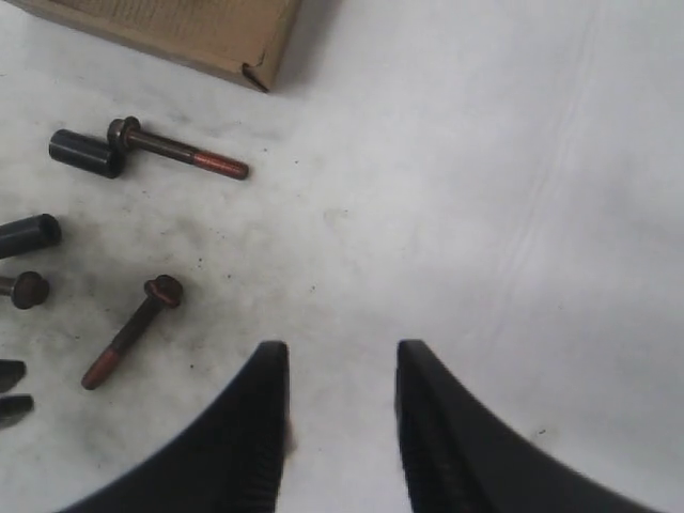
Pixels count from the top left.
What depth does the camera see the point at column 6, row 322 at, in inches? The camera sees the point at column 6, row 322 at a depth of 11.6 in.
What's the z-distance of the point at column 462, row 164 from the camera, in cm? The point at column 462, row 164 lies at roughly 26.6 cm from the camera.
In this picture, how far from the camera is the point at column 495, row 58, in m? The distance from the camera to the point at column 495, row 58 is 0.266 m.
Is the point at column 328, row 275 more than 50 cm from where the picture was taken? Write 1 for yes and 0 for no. 0
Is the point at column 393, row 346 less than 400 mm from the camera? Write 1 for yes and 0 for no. 1
